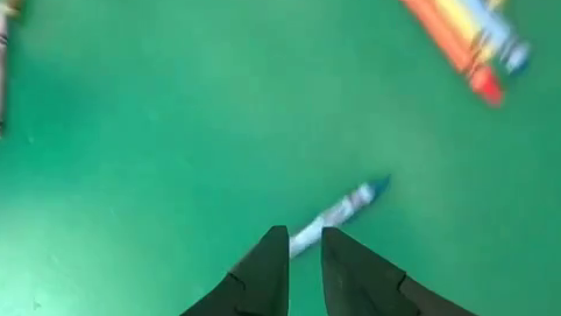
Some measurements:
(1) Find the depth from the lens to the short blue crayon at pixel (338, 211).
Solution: around 19.5 centimeters
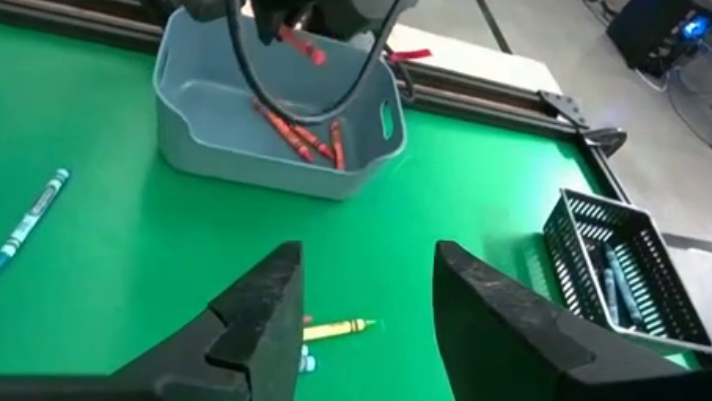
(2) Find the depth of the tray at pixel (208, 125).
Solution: around 45.8 centimeters
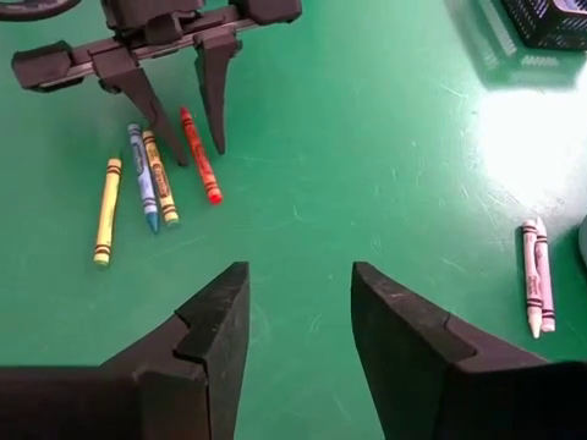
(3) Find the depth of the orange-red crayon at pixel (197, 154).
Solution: around 29.1 centimeters
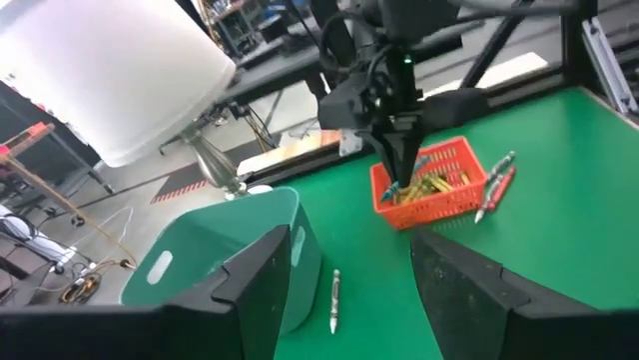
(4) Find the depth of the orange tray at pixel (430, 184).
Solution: around 50.8 centimeters
